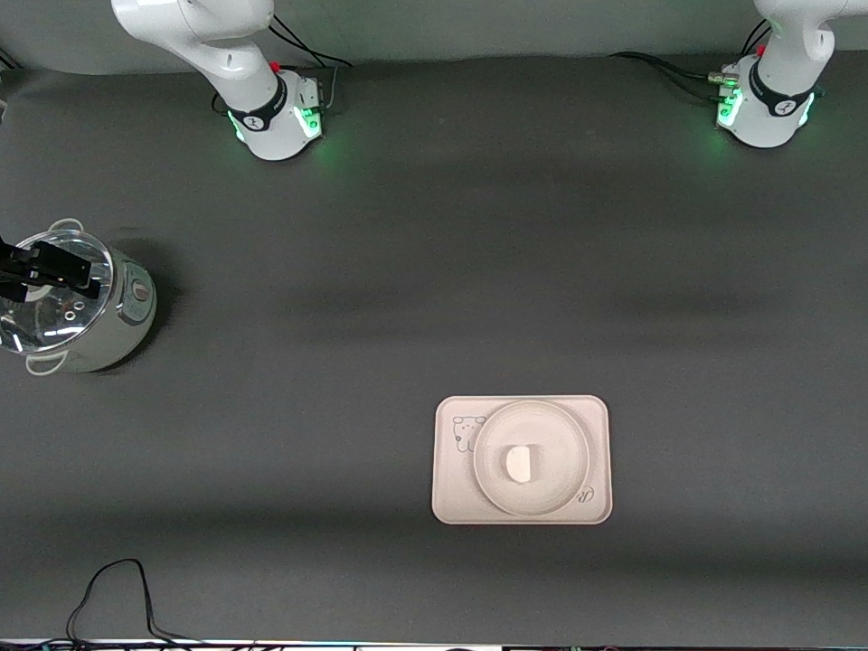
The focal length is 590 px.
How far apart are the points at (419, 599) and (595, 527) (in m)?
0.309
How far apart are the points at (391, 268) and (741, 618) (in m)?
0.863
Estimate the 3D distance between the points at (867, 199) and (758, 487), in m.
0.627
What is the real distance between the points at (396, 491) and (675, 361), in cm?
54.8
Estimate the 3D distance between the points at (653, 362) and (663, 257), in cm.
21.5
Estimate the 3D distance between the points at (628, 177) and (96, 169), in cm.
115.1
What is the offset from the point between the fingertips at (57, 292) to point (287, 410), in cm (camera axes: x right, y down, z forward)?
12.7, 19.4, 38.4
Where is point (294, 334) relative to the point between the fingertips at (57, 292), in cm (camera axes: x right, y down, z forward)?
12.0, 5.6, 43.7
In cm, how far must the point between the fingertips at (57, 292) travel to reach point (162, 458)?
46.7
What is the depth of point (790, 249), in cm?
114.1
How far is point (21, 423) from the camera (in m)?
1.090
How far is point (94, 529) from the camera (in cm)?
101.7
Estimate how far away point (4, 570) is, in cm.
100.3
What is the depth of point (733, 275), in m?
1.126
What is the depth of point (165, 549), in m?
1.000
